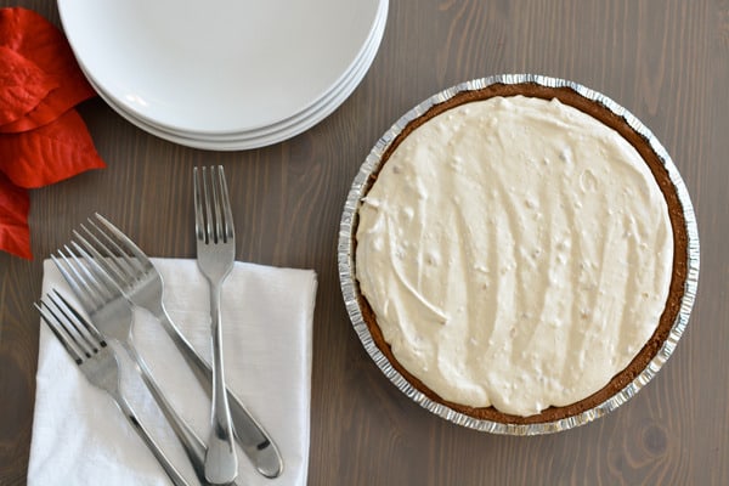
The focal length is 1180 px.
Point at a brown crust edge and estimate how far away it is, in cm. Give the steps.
Location: (678, 253)
Edges: (547, 420), (569, 88)
Size in pixels = √((569 − 547)² + (420 − 88)²) = 333 px
True size ≈ 20.9 cm
Distance = focal length × true size / size in pixels = 1180 × 20.9 / 333 = 74.1 cm
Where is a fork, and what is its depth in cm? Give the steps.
Location: (152, 299)
Edges: (94, 216), (278, 474)
Size in pixels = √((278 − 94)² + (474 − 216)²) = 317 px
True size ≈ 20.9 cm
Distance = focal length × true size / size in pixels = 1180 × 20.9 / 317 = 77.8 cm
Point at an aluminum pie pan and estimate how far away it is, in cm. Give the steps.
Location: (352, 281)
Edges: (340, 222), (693, 300)
Size in pixels = √((693 − 340)² + (300 − 222)²) = 362 px
True size ≈ 22.7 cm
Distance = focal length × true size / size in pixels = 1180 × 22.7 / 362 = 74.0 cm
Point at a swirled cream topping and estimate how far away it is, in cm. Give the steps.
Location: (514, 254)
Edges: (402, 142), (626, 363)
Size in pixels = √((626 − 402)² + (363 − 142)²) = 315 px
True size ≈ 19.4 cm
Distance = focal length × true size / size in pixels = 1180 × 19.4 / 315 = 72.7 cm
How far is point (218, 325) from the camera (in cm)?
77.3
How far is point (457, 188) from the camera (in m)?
0.737
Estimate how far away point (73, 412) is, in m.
0.776
